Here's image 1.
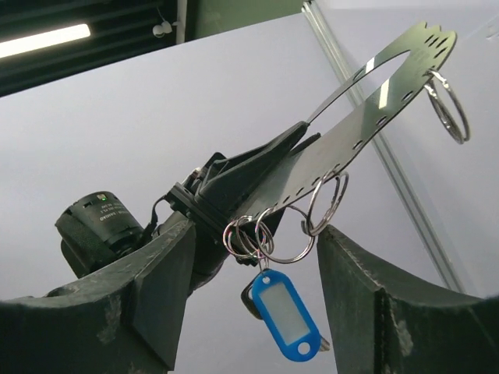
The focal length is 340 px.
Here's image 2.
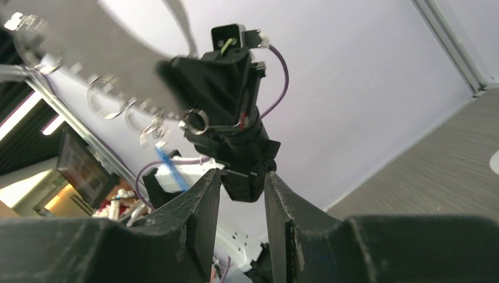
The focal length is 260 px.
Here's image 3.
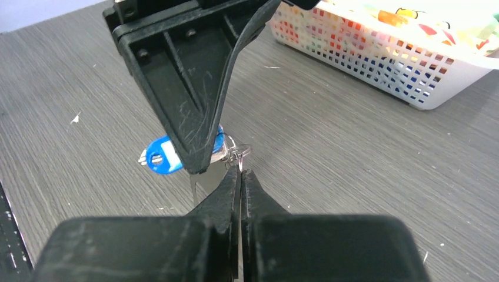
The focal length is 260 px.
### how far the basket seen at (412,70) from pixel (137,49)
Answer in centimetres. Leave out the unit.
30.6

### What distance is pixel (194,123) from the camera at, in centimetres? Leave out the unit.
14.9

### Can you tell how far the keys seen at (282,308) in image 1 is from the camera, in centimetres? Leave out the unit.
15.9

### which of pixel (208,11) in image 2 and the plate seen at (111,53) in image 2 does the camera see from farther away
pixel (208,11) in image 2

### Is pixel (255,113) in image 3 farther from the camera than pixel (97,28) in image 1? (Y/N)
N

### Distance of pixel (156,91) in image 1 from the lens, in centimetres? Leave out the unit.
80.1

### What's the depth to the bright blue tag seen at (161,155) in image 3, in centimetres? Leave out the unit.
15.0

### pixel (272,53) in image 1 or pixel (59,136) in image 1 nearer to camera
pixel (59,136) in image 1

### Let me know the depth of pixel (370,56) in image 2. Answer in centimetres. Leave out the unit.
76.6

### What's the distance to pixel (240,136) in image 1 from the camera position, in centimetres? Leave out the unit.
81.7

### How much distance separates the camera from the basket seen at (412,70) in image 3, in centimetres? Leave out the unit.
29.9

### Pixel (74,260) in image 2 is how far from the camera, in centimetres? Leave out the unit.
3.1

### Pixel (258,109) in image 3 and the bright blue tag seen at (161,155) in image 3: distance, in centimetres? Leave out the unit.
21.4

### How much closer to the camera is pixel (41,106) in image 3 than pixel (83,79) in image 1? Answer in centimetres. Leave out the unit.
41.8

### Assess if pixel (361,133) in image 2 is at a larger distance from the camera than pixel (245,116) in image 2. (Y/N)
Y

